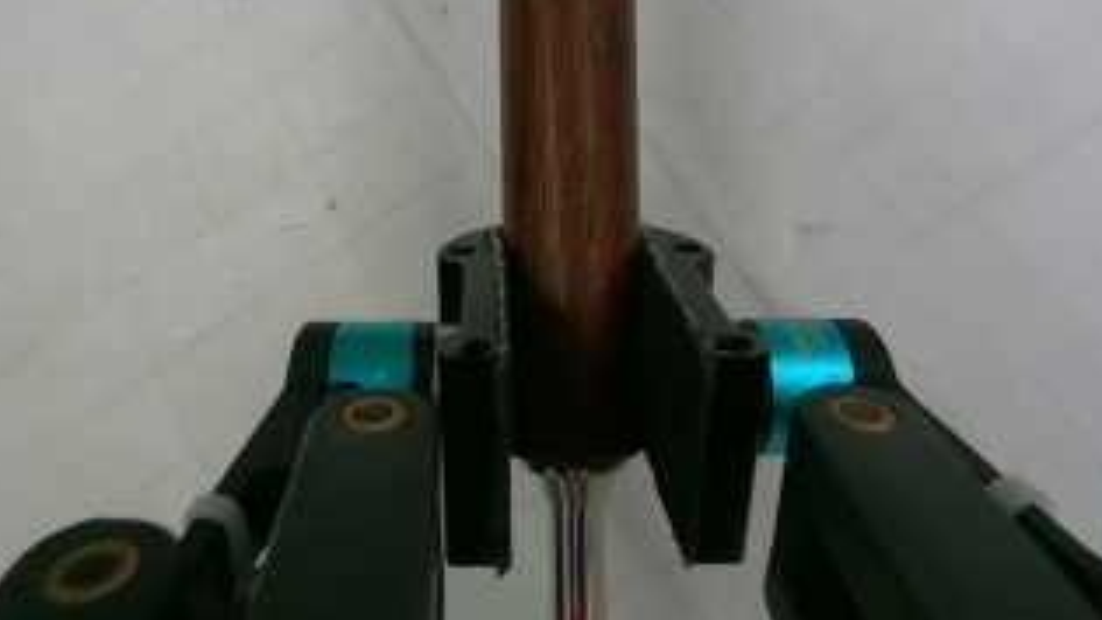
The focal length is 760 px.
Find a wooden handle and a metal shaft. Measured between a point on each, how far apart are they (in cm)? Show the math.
Wooden handle: pixel (568, 134), depth ≈ 9.2 cm
Metal shaft: pixel (575, 485), depth ≈ 9.2 cm
Difference in the image plane ≈ 4.2 cm
Depth difference = 9.2 - 9.2 = 0.0 cm
Distance = √(difference in the image plane² + depth difference²) = √(4.2² + 0.0²) = 4.2 cm
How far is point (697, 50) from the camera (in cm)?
13.7
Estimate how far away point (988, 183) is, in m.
0.120
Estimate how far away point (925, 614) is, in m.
0.047
